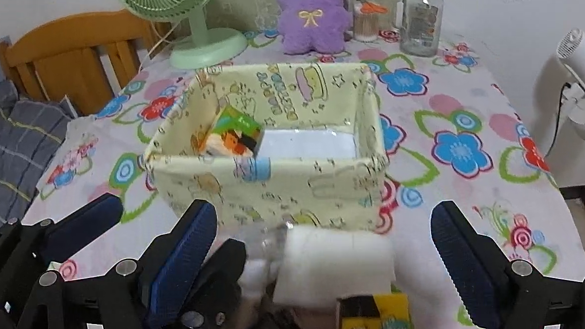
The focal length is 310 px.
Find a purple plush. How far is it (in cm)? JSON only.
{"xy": [312, 3], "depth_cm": 53.4}
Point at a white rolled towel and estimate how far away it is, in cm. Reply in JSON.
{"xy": [335, 266], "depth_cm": 21.6}
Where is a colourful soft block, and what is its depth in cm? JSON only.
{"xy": [233, 132], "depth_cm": 32.4}
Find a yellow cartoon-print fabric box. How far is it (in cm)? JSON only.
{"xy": [265, 189], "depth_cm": 22.8}
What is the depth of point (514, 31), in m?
0.636
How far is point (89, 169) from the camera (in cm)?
34.0
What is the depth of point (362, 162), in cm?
21.2
